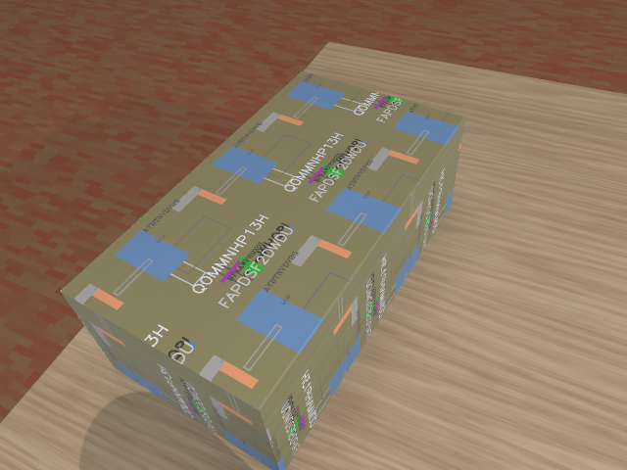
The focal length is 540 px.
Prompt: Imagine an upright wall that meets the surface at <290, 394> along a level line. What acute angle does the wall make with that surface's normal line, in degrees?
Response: 90

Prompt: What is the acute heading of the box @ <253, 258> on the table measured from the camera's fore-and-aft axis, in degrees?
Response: 36

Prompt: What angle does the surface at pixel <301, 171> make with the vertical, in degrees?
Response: 90

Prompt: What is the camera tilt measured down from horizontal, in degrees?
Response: 48

